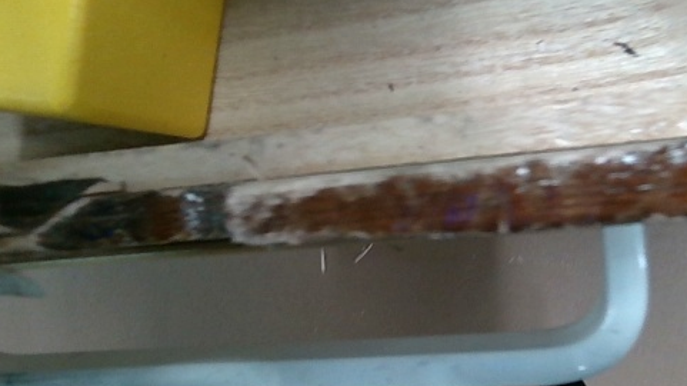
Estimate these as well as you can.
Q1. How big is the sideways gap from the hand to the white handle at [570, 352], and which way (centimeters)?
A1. right: 4.4 cm

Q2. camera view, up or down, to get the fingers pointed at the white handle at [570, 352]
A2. up

